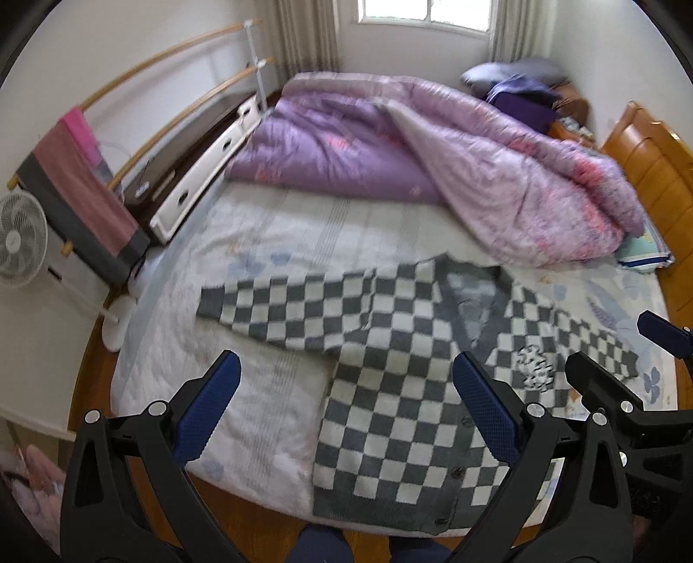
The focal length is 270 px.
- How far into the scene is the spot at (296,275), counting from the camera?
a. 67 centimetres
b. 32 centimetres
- a. 67 centimetres
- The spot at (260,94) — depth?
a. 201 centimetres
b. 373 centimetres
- a. 201 centimetres
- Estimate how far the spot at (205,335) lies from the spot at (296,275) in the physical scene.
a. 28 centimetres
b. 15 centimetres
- a. 28 centimetres
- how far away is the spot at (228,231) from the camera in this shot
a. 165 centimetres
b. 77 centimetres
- b. 77 centimetres
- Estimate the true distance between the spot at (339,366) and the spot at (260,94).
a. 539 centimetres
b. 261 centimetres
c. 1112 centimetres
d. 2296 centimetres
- b. 261 centimetres
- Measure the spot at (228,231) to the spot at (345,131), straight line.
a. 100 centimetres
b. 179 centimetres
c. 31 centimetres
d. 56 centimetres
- d. 56 centimetres
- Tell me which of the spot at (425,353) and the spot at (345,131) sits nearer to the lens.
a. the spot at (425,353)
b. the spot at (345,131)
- a. the spot at (425,353)
